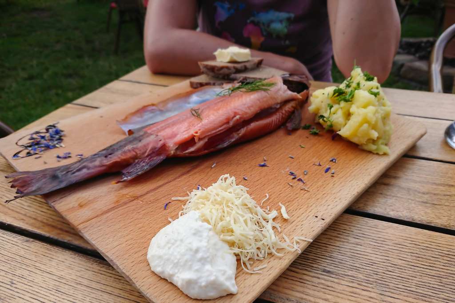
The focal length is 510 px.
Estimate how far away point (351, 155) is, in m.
0.47
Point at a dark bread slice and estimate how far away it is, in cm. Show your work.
Position in the image: (228, 67)
Edges: (201, 70), (261, 63)
Span in the image = sqrt((261 - 201)^2 + (70 - 63)^2) = 60 px
Actual span ≈ 7.3 cm
Depth = focal length * actual span / span in the image = 510 * 7.3 / 60 = 62.0 cm
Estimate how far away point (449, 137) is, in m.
0.50
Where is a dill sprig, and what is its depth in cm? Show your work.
Position in the image: (248, 88)
Edges: (216, 94), (275, 83)
Span in the image = sqrt((275 - 216)^2 + (94 - 83)^2) = 60 px
Actual span ≈ 6.2 cm
Depth = focal length * actual span / span in the image = 510 * 6.2 / 60 = 52.7 cm
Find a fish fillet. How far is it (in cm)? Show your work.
Position in the image: (174, 138)
Edges: (17, 190), (306, 95)
Span in the image = sqrt((306 - 17)^2 + (190 - 95)^2) = 304 px
Actual span ≈ 28.8 cm
Depth = focal length * actual span / span in the image = 510 * 28.8 / 304 = 48.3 cm
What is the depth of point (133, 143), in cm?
46.5
